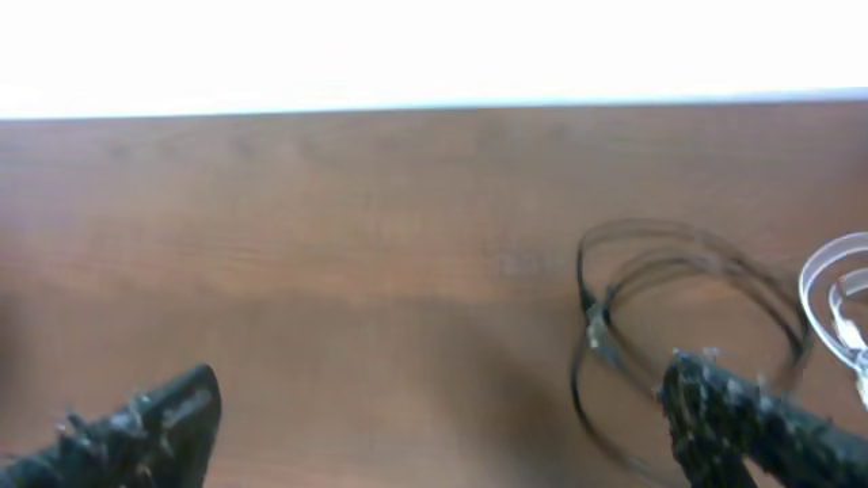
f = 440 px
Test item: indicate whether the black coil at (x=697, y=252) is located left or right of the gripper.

right

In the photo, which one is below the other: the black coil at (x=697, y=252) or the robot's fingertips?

the robot's fingertips

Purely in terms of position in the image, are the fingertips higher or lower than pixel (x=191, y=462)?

higher

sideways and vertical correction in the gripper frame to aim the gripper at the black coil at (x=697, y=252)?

right 26.1 centimetres, down 11.6 centimetres

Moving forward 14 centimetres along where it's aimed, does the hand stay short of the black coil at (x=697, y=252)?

yes

